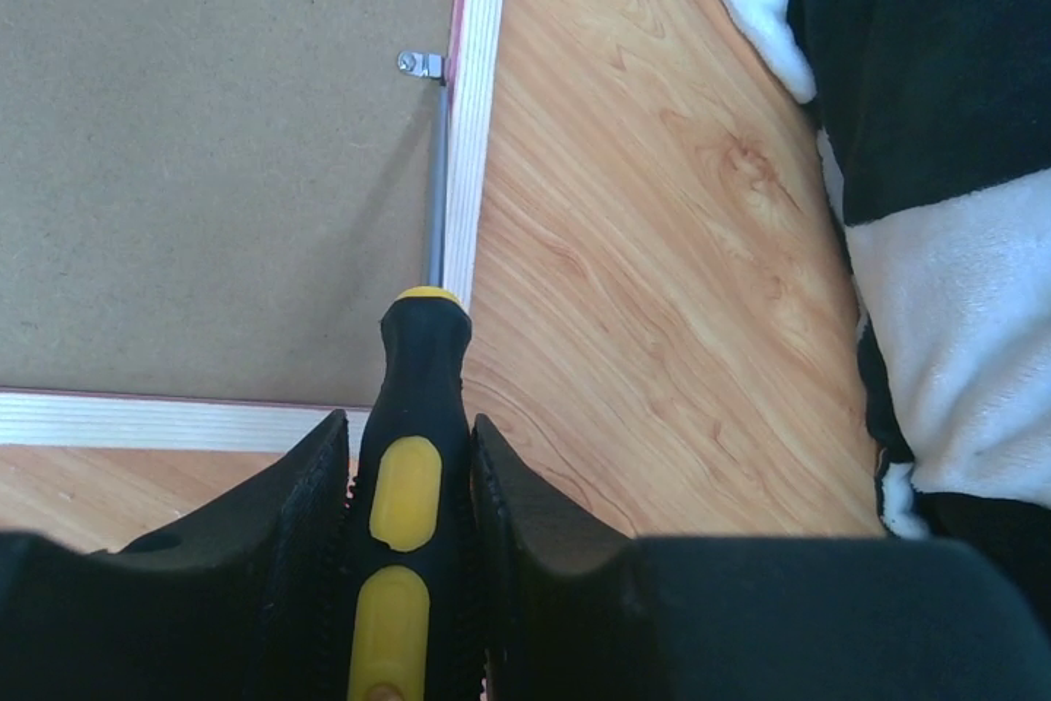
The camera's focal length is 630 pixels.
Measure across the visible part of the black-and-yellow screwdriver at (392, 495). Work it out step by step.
Physical span ≈ 2.2 cm
Opposite edges: (350, 497), (469, 492)
Span in pixels = √((469 - 350)² + (497 - 492)²) = 119 px
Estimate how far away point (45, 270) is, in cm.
17.4
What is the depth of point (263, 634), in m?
0.076
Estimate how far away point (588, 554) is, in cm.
7.1
